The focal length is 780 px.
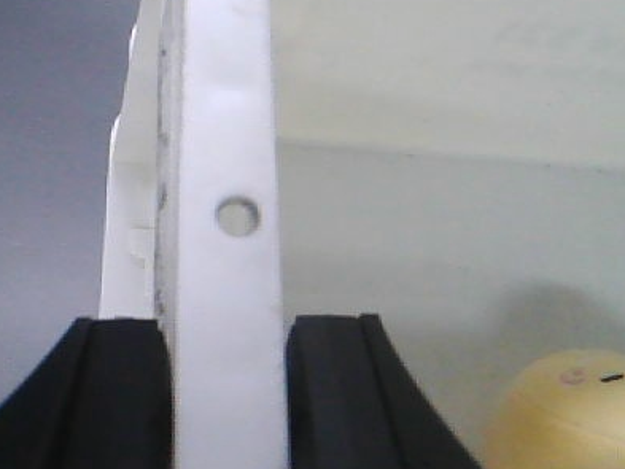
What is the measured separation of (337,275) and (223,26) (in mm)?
338

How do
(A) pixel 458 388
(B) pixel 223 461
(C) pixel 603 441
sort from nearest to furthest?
(B) pixel 223 461
(C) pixel 603 441
(A) pixel 458 388

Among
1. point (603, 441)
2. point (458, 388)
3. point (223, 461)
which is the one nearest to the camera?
point (223, 461)

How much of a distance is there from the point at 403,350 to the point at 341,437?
1.101ft

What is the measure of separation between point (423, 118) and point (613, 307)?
165 mm

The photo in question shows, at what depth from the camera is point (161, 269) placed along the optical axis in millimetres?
128

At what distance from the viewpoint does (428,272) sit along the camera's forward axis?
480 millimetres

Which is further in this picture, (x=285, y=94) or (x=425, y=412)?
(x=285, y=94)

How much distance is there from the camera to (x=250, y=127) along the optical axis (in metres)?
0.11

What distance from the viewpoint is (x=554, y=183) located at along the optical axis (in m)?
0.61

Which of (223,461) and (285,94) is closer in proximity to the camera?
(223,461)

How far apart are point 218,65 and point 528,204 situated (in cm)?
49.2

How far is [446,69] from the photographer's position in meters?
0.38

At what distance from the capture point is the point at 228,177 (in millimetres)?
107

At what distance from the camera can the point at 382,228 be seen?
19.75 inches

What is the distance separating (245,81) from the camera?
0.12 metres

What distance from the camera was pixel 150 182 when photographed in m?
0.36

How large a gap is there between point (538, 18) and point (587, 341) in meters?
0.23

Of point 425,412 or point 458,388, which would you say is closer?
point 425,412

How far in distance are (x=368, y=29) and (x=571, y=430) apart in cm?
16.6

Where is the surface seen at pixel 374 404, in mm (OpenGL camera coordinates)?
(7, -18, -89)

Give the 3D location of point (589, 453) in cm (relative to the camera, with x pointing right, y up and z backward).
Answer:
(8.7, -6.9, -27.0)

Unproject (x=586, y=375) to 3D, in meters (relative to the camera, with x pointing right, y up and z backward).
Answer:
(0.094, -0.048, -0.292)
